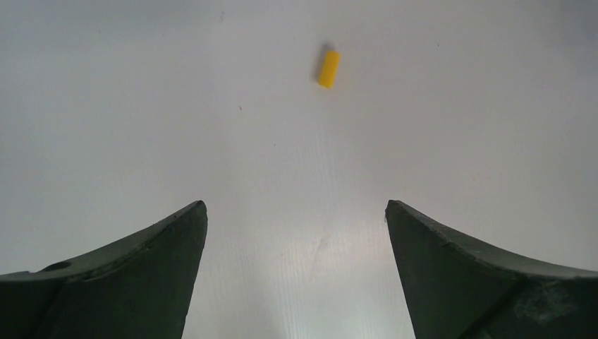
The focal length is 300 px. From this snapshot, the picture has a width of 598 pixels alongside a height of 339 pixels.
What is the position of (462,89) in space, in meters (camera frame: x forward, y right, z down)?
(0.317, 0.170, -0.086)

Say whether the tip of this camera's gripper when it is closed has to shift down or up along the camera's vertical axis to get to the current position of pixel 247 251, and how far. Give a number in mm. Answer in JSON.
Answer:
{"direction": "down", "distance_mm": 60}

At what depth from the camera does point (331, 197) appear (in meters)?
0.303

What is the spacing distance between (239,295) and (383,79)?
10.02 inches

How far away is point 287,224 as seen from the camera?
29.7cm

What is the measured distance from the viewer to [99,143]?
239 mm

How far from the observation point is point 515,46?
32.4cm

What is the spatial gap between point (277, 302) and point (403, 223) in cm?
22.8

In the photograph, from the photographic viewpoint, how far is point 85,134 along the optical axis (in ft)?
0.771

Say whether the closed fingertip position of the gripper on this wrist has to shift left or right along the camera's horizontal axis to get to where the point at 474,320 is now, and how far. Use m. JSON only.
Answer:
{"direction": "right", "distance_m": 0.045}

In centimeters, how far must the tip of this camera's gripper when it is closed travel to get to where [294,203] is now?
14.5

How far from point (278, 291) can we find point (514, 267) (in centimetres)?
27.2

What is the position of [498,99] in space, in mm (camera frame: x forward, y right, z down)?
(332, 218, -79)

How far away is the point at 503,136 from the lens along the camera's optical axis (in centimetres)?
34.5

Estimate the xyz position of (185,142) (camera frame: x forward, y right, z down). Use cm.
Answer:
(25.6, -9.7, -2.4)

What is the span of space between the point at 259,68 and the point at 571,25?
14.00 inches

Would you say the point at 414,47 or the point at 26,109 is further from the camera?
the point at 414,47

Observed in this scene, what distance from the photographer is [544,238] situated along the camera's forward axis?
0.400 metres

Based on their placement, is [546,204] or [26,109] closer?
[26,109]

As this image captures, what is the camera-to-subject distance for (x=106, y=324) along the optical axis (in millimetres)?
72

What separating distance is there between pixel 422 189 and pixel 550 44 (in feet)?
0.715

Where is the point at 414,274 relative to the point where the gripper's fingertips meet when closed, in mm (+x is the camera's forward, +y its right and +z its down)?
(-35, 45, 22)

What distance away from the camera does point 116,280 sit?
0.247 ft

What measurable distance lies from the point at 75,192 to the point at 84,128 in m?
0.053

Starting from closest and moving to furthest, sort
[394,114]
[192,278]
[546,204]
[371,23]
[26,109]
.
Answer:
[192,278]
[26,109]
[371,23]
[394,114]
[546,204]

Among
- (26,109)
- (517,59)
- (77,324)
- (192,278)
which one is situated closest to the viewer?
(77,324)

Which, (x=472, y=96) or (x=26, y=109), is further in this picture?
(x=472, y=96)
